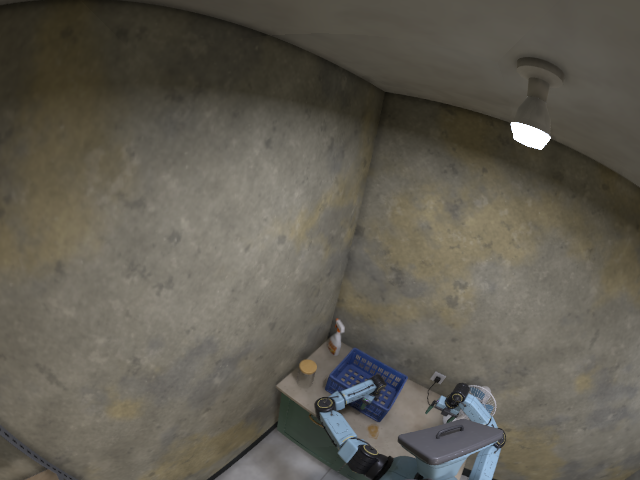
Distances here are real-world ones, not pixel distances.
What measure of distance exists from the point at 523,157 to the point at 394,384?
1.53 metres

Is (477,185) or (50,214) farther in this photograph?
(477,185)

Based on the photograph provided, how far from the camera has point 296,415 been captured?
146.3 cm

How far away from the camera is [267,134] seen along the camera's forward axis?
716mm

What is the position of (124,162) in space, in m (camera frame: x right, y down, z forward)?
(-0.398, -0.158, 0.417)

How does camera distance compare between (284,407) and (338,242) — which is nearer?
(338,242)

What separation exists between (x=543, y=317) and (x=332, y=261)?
3.986 ft

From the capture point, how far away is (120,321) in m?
0.52

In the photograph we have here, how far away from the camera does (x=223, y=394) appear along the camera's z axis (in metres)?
1.03

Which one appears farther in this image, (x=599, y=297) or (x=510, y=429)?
(x=510, y=429)

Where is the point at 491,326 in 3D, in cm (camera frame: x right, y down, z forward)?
(93.1, 46.9, 116.4)

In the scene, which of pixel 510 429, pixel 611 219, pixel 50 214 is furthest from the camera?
pixel 510 429

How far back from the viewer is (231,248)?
778 millimetres

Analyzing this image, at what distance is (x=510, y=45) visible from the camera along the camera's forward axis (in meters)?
0.28

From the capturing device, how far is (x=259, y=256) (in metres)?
0.91

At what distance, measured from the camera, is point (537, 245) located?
94.3cm

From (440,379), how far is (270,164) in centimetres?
157.7

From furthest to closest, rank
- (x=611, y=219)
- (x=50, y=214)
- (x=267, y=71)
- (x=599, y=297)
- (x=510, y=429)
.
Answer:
(x=510, y=429), (x=599, y=297), (x=611, y=219), (x=267, y=71), (x=50, y=214)

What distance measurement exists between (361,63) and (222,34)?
474 millimetres

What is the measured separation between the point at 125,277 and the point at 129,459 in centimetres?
88.1

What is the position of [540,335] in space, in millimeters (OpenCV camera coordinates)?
(1180, 511, 993)

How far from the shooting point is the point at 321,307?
1563mm

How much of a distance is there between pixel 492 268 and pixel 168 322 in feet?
4.53
